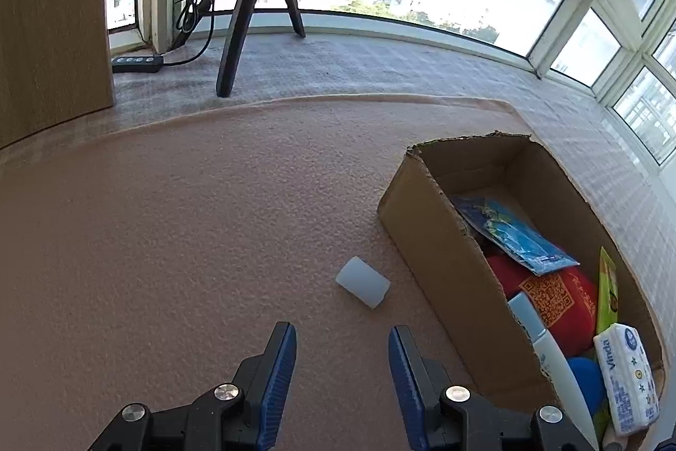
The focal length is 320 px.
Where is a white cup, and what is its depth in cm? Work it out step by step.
Location: (363, 281)
Edges: (343, 266), (384, 298)
Size in pixels = sqrt((384 - 343)^2 + (298 - 266)^2) = 52 px
Actual size: about 3.1 cm
Distance from the camera = focal length * actual size / size in pixels = 320 * 3.1 / 52 = 19.1 cm
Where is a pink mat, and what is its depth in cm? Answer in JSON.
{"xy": [133, 257], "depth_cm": 16.8}
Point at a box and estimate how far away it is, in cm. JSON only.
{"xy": [445, 247], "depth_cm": 17.5}
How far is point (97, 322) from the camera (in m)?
0.141
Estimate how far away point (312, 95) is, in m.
0.300
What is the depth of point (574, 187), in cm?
23.3
